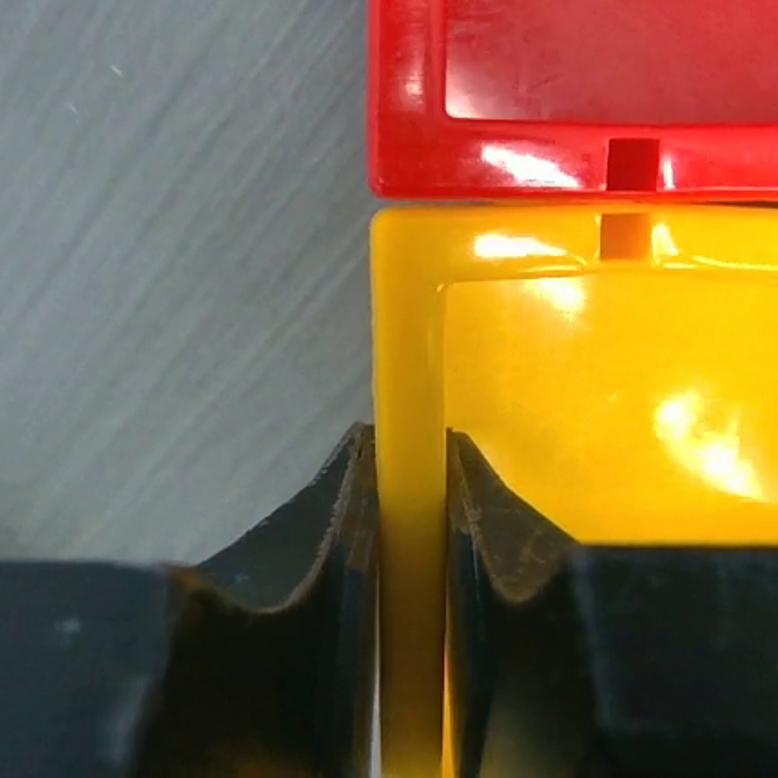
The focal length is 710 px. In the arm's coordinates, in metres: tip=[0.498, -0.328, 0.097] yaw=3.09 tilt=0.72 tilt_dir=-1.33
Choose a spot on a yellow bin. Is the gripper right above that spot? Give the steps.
Yellow bin: at (675, 374)
Where the gripper would land: (471, 360)
Offset right in the image: about 0.058 m
Offset up in the image: about 0.005 m
Image right, in the arm's axes = (cos(yaw), sin(yaw)) = (cos(3.09), sin(3.09)) = (-0.999, 0.052)
Image up, in the arm's axes = (-sin(yaw), cos(yaw)) = (-0.052, -0.999)
Move = offset right * image right + offset up * image up = 0.058 * (-0.999, 0.052) + 0.005 * (-0.052, -0.999) = (-0.058, -0.002) m
New position = tip + move = (0.498, -0.328) + (-0.058, -0.002) = (0.440, -0.330) m
Distance to move = sqrt((-0.058)^2 + (-0.002)^2) = 0.058 m
Lined up (within 0.02 m)? 0.058 >= 0.02, so no
